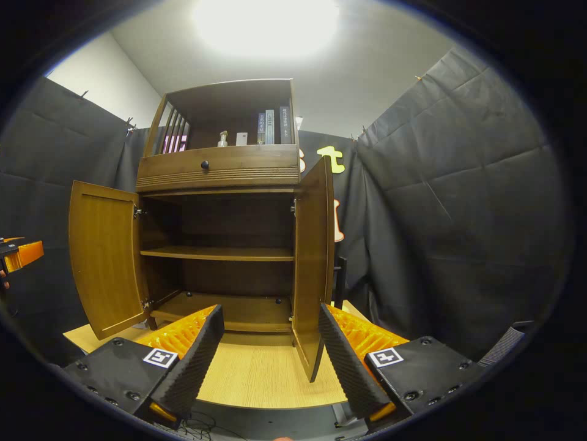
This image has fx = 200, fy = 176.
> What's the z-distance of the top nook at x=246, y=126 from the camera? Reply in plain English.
The distance from the camera to the top nook at x=246, y=126 is 904 millimetres.
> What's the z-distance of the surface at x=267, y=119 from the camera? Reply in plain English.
The distance from the camera to the surface at x=267, y=119 is 726 millimetres.
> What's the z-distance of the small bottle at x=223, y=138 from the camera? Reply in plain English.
The distance from the camera to the small bottle at x=223, y=138 is 780 millimetres.
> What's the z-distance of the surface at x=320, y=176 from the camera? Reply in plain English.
The distance from the camera to the surface at x=320, y=176 is 328 millimetres.
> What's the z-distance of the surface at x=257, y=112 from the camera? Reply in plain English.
The distance from the camera to the surface at x=257, y=112 is 849 millimetres.
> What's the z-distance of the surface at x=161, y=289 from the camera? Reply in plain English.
The distance from the camera to the surface at x=161, y=289 is 626 millimetres.
